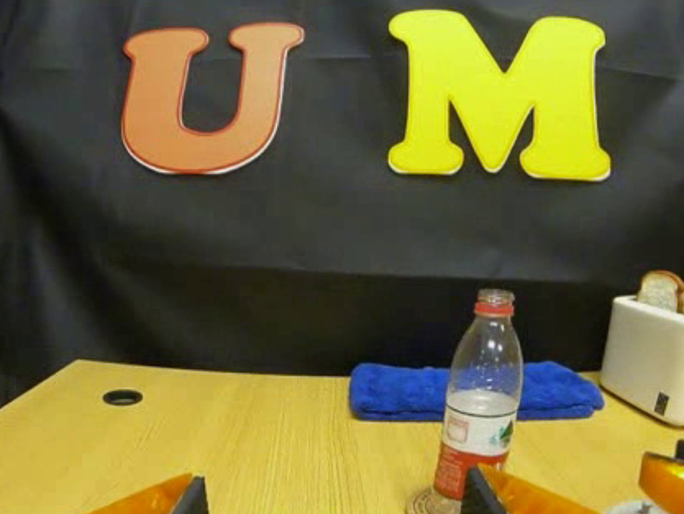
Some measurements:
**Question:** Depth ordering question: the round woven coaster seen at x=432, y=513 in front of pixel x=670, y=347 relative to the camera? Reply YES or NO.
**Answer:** YES

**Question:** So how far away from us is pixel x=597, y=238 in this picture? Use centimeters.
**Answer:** 70.1 cm

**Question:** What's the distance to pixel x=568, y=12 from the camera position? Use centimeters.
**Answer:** 68.8 cm

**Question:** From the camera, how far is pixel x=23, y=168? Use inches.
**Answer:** 28.8 in

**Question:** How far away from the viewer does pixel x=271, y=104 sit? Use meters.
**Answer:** 0.739 m

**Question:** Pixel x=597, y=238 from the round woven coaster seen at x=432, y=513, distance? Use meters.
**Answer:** 0.520 m

